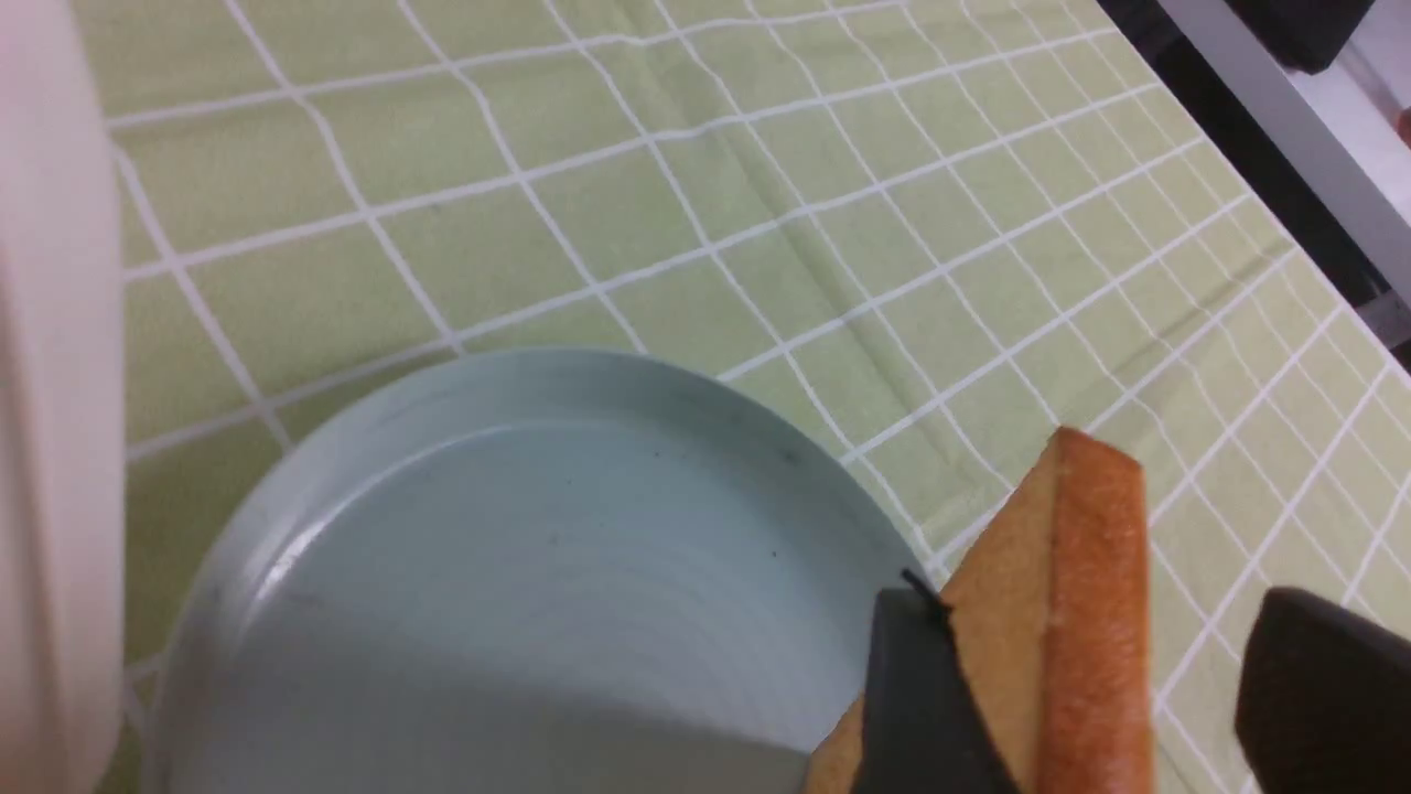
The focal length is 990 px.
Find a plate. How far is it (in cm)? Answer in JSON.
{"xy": [541, 580], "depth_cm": 25.2}
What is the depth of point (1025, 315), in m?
0.444
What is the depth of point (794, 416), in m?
0.335
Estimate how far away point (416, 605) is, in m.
0.232
